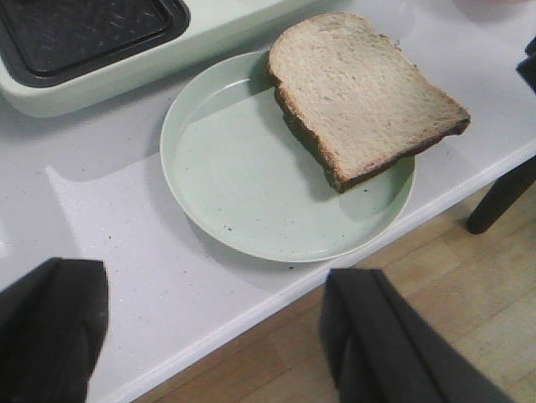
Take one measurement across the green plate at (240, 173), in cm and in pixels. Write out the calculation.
Real size ≈ 17.7 cm
Edge pixels: (175, 99), (372, 239)
Size in pixels = √((372 − 175)² + (239 − 99)²) = 242 px
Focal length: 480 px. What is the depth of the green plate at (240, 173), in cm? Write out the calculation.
Distance = focal length × real size / size in pixels = 480 × 17.7 / 242 = 35.1 cm
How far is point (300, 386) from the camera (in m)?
1.012
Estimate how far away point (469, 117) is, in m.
0.345
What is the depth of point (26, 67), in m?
0.339
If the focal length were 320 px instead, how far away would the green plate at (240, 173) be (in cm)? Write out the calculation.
Distance = focal length × real size / size in pixels = 320 × 17.7 / 242 = 23.4 cm
